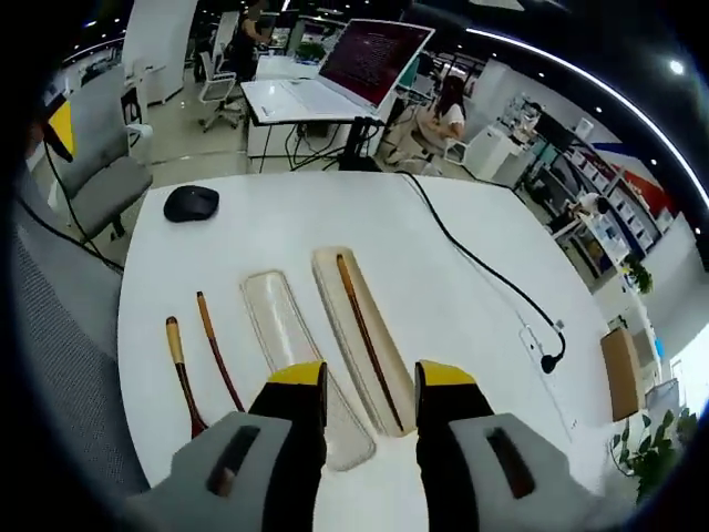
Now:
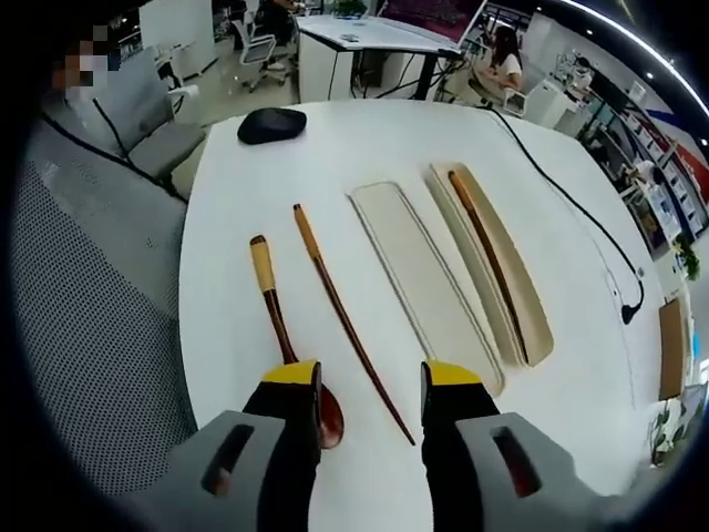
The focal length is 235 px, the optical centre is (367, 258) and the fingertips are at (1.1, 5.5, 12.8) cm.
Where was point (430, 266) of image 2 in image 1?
[302, 351]
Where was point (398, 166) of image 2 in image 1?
[291, 250]
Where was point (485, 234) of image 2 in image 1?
[362, 318]
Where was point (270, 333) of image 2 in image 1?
[182, 399]
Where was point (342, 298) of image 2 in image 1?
[231, 375]
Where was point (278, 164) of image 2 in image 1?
[193, 246]
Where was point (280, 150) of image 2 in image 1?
[196, 230]
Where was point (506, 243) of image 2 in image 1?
[381, 326]
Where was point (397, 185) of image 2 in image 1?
[282, 274]
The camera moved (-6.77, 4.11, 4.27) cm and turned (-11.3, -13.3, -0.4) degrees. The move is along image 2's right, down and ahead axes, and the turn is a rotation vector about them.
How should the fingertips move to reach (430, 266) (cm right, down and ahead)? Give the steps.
Match in image 1: (302, 351)
Lens distortion: too large to triangulate
Depth by eye ~ 20.7 cm
Right of the camera ~ 5.7 cm
Down from the camera ~ 0.7 cm
Offset = (right, down, depth) - fingertips = (5.7, 0.7, 20.7) - (1.1, 5.5, 12.8) = (4.6, -4.8, 7.9) cm
If I closed now, would that point be between the fingertips? no
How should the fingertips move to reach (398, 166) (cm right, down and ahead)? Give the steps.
Match in image 1: (291, 250)
Lens distortion: too large to triangulate
Depth by eye ~ 26.6 cm
Right of the camera ~ 3.7 cm
Down from the camera ~ -11.1 cm
Offset = (right, down, depth) - fingertips = (3.7, -11.1, 26.6) - (1.1, 5.5, 12.8) = (2.6, -16.6, 13.8) cm
If I closed now, would that point be between the fingertips? no
